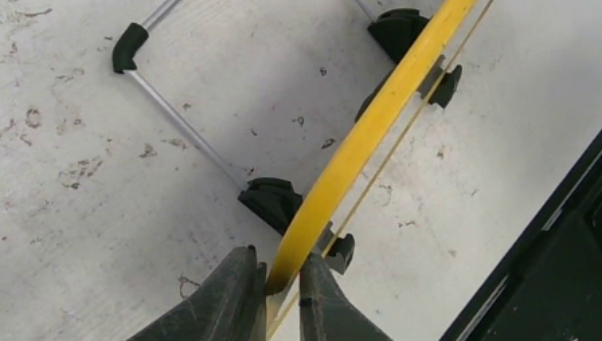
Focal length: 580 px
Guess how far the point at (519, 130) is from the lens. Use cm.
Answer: Somewhere near 46.2 cm.
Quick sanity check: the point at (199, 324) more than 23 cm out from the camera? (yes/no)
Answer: no
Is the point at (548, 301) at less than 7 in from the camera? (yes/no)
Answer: no
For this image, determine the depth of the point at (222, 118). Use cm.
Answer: Estimated at 32.0 cm.
